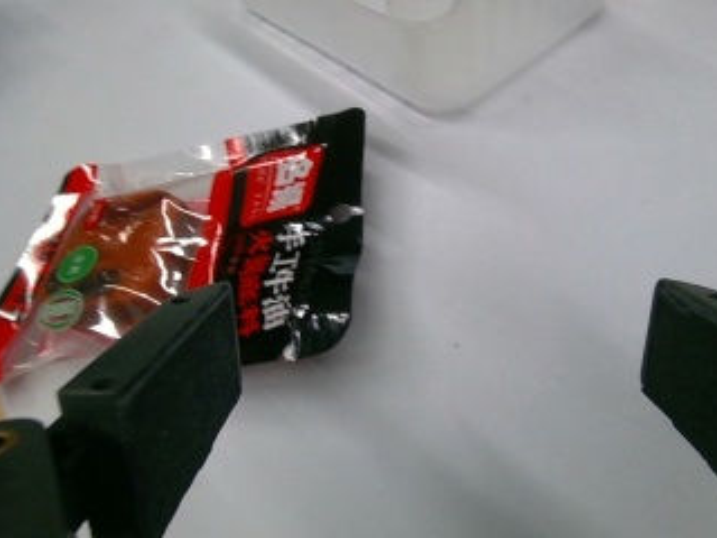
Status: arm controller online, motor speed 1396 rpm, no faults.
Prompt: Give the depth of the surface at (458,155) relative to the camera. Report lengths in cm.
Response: ~21.8 centimeters

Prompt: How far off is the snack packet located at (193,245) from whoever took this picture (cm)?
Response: ~19.5 centimeters

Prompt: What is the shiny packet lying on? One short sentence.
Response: The packet is lying on a white surface.

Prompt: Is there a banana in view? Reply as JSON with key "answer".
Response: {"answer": "no"}

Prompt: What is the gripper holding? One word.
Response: Nothing

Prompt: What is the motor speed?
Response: 1396 rpm

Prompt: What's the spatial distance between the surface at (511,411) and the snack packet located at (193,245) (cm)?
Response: ~13.2 centimeters

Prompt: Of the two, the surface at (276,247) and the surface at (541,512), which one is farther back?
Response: The surface at (276,247)

